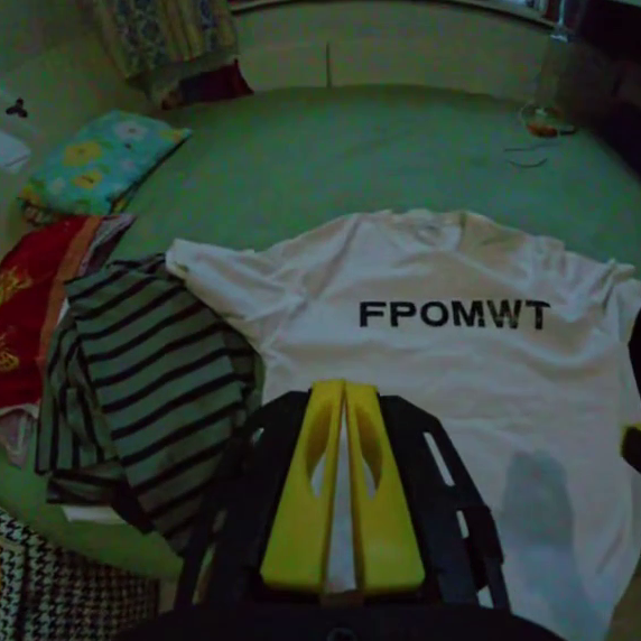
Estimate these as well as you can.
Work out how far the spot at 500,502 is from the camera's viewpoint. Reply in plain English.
The distance from the camera to the spot at 500,502 is 17.2 inches.
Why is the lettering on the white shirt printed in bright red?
The lettering on the white shirt is actually black, not red.
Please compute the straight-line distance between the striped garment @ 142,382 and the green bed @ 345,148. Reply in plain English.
The distance separating the striped garment @ 142,382 and the green bed @ 345,148 is roughly 45.5 inches.
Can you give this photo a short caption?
Gripper above clothes on a green bed
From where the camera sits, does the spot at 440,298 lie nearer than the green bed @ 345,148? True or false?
true
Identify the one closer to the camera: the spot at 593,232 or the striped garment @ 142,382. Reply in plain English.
Of the spot at 593,232 and the striped garment @ 142,382, the one in front from the camera's view is the striped garment @ 142,382.
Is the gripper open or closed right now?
The gripper looks closed or nearly so, with its yellow fingers meeting at the tips.
